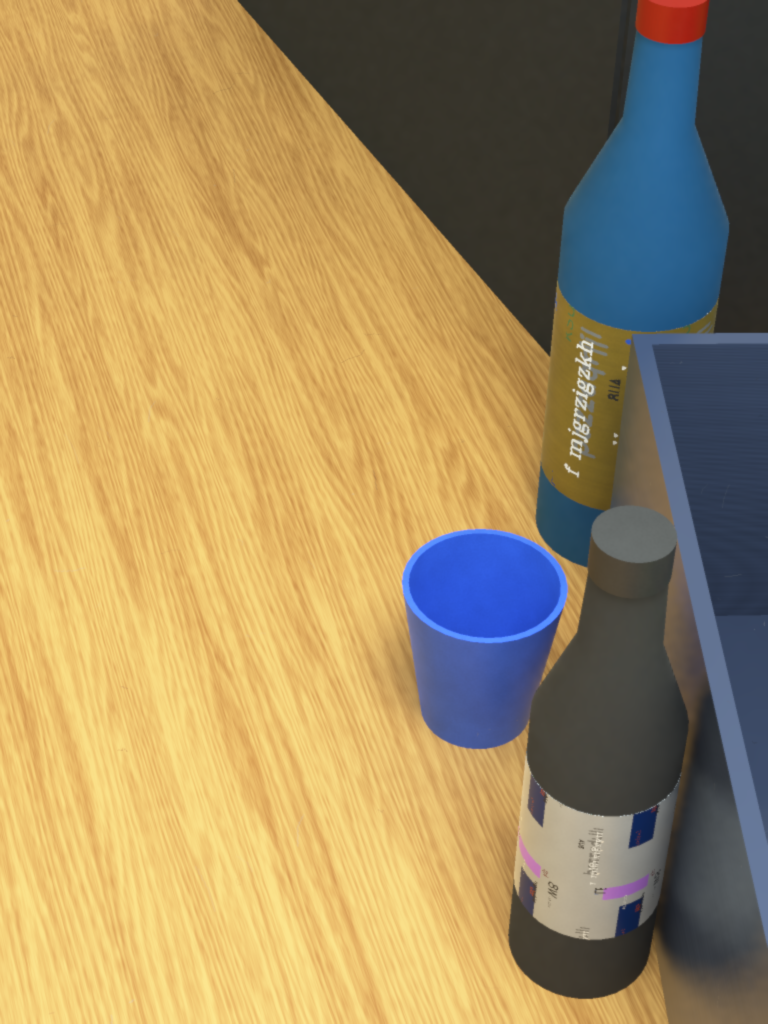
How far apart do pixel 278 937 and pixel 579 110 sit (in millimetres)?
456

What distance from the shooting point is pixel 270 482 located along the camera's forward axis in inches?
43.43

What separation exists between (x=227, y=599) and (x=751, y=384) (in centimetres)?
28.0

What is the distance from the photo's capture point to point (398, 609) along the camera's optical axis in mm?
1033

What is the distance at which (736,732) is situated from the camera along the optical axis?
0.746m

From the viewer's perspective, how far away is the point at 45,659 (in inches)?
39.45

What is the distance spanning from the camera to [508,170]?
46.17 inches

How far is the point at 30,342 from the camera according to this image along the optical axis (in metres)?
1.190

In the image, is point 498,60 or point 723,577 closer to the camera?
point 723,577

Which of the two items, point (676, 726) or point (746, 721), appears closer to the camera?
point (676, 726)

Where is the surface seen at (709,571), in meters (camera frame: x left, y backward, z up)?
(-0.157, -1.010, -0.029)

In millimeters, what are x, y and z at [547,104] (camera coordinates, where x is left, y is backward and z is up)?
(-87, -1108, 216)

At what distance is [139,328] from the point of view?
120.2 cm

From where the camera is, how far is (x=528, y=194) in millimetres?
1158

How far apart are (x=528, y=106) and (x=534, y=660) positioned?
13.74 inches

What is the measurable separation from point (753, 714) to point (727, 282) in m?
0.286

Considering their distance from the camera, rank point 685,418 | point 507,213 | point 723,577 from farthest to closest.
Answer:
point 507,213 → point 723,577 → point 685,418
